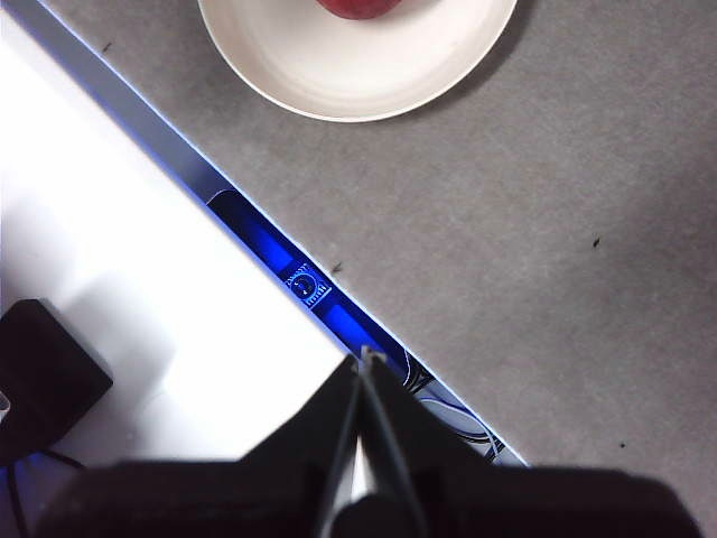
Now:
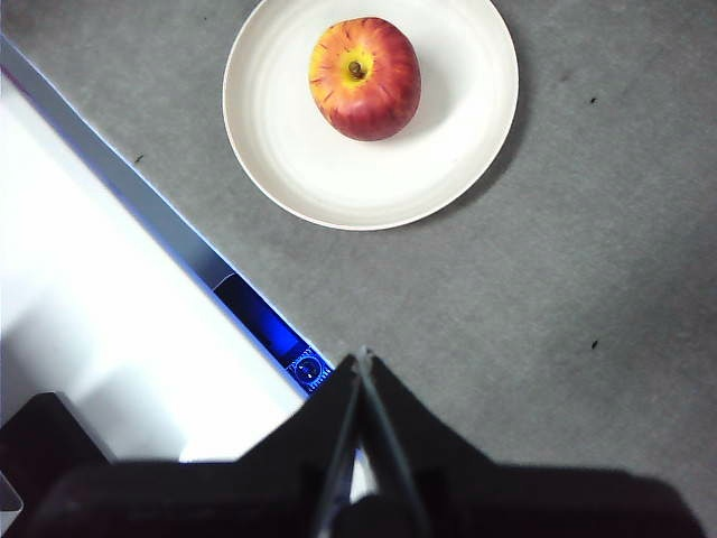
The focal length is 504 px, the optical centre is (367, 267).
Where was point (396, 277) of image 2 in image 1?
[389, 175]
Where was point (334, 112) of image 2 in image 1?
out of view
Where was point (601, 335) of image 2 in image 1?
[603, 233]
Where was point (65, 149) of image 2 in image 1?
[26, 38]
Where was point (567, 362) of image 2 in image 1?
[566, 261]
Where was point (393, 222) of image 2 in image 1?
[387, 112]
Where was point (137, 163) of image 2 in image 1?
[105, 52]
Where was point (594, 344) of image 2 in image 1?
[595, 243]
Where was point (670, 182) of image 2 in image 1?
[688, 66]
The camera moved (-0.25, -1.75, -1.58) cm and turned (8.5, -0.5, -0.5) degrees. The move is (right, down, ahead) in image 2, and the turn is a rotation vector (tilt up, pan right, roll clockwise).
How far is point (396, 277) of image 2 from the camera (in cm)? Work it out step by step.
In image 1: (389, 175)
Lens distortion: small
Corrected for the turn = (389, 175) rotated by (-8.5, 0.5, 0.5) degrees = (394, 251)
Shift in y = 251 - 277 = -26 px
Pixels from centre = 251 - 267 = -16 px
Depth = (focal length * move down - pixels from centre * move ahead) / shift = (504 * (-1.75) - (-16) * (-1.58)) / (-26) = (-882 - 25.28) / (-26) = -907.28 / (-26) = 34.9 cm
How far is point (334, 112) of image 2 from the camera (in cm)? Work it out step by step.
In image 1: out of view, so can't triangulate
Depth by eye: about 31.2 cm
